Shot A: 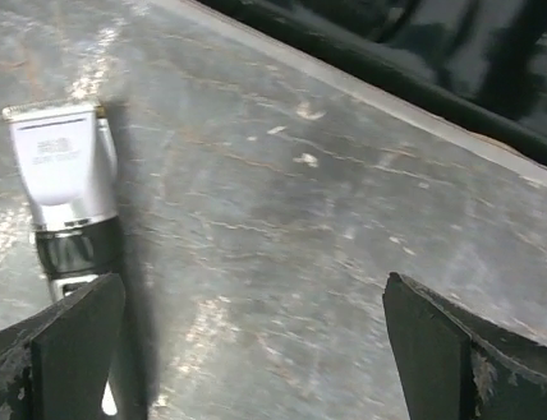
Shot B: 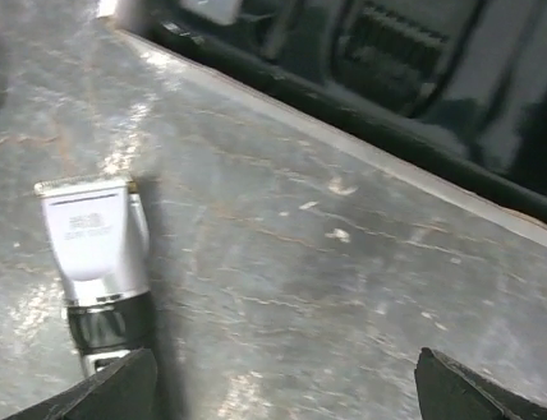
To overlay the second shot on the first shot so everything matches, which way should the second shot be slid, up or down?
up
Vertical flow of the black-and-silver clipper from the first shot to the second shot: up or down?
down
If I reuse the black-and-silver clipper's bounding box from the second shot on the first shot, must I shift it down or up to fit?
up
